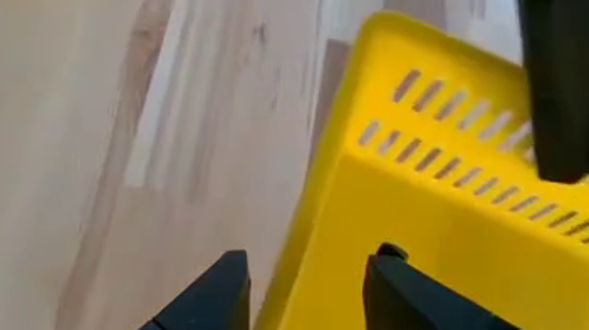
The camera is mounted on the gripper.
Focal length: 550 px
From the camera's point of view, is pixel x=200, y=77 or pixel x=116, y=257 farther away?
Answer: pixel x=200, y=77
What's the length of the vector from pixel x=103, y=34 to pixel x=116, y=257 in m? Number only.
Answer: 0.116
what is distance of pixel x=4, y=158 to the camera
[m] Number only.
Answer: 0.240
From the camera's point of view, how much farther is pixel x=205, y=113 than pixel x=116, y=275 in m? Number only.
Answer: 0.041
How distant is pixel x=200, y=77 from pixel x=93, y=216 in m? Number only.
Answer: 0.091
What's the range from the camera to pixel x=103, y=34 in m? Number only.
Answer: 0.277
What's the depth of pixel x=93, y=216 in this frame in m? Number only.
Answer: 0.243
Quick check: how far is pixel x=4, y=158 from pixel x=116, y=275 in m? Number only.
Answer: 0.075
